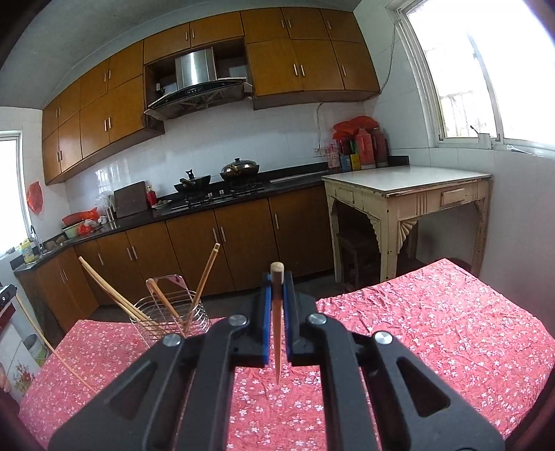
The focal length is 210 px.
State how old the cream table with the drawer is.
Can't tell from the photo.
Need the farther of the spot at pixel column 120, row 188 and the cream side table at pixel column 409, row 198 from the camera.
The spot at pixel column 120, row 188
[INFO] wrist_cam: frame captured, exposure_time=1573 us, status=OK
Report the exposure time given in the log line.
1573 us
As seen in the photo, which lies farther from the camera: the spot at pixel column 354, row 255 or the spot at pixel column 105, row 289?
The spot at pixel column 354, row 255
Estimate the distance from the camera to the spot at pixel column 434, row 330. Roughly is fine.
0.3 m
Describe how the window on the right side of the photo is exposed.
The window is very bright and overexposed, so almost nothing outside can be made out.
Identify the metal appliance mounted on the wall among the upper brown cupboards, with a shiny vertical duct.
It is a kitchen range hood.
